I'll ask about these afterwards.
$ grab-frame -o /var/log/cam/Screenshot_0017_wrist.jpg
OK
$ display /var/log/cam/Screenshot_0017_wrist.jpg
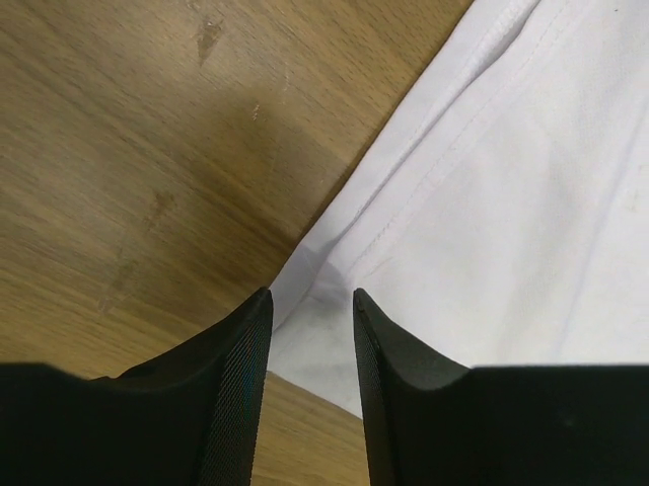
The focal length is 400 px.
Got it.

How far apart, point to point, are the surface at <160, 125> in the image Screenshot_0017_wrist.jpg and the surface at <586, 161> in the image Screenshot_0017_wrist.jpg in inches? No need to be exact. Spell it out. Seven inches.
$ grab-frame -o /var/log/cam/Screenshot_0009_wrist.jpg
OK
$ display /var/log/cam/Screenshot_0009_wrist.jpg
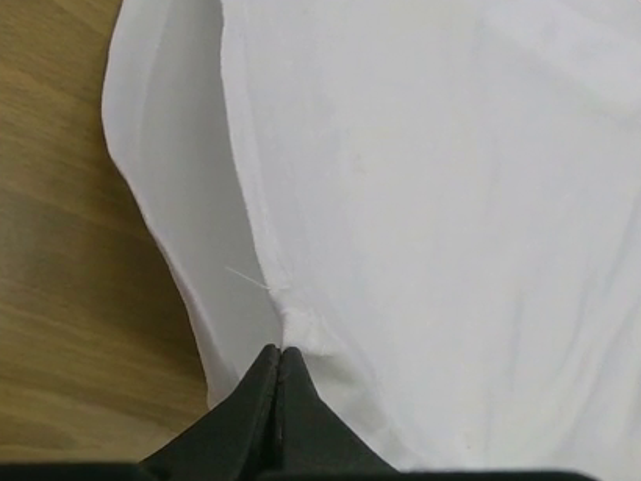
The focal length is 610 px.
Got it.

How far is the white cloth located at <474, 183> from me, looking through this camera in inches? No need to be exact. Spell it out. Fourteen inches.
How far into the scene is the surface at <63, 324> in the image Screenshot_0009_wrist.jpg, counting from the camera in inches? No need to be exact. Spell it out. Nine inches.
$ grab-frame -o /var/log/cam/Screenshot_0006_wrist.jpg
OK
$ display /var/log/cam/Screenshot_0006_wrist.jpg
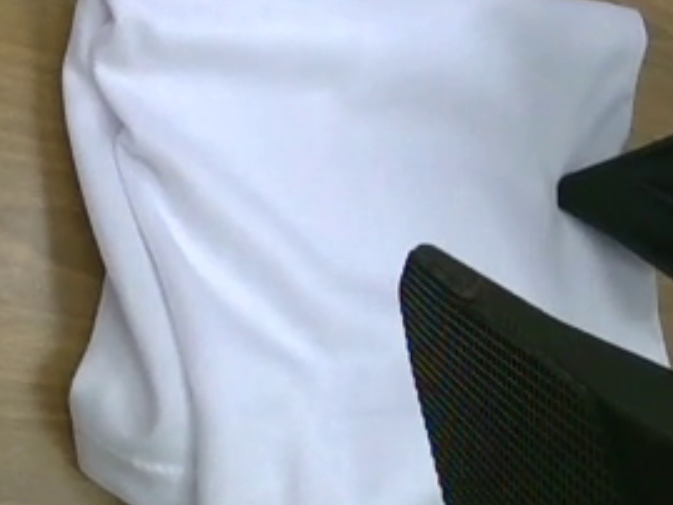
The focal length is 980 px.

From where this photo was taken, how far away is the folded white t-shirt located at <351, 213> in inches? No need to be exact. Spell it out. Thirteen inches.
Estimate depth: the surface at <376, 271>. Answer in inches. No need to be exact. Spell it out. Thirteen inches.
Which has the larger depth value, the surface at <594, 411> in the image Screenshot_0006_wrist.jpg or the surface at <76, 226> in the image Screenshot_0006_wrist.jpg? The surface at <76, 226> in the image Screenshot_0006_wrist.jpg.
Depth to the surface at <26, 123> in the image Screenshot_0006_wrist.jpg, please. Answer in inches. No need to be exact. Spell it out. Eleven inches.
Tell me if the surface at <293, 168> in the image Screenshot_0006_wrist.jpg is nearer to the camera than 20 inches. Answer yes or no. Yes.
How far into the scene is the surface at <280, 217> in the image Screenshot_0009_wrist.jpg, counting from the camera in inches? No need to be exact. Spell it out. Eleven inches.
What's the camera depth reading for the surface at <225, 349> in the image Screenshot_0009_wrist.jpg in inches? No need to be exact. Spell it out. Nine inches.
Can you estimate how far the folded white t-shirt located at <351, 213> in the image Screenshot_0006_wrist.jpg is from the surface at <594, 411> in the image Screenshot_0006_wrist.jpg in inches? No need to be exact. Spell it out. Nine inches.
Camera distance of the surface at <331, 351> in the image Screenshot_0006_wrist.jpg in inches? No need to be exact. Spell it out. Twelve inches.
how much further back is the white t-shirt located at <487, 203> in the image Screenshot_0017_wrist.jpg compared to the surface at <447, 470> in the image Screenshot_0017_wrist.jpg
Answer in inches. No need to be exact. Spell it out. Five inches.
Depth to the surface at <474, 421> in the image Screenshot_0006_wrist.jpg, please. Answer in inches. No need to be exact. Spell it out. Five inches.
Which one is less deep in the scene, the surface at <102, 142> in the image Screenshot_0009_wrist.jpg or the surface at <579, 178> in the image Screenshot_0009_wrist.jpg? The surface at <102, 142> in the image Screenshot_0009_wrist.jpg.
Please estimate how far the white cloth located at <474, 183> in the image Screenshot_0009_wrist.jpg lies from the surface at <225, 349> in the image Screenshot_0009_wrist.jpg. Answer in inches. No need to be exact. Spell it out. Seven inches.
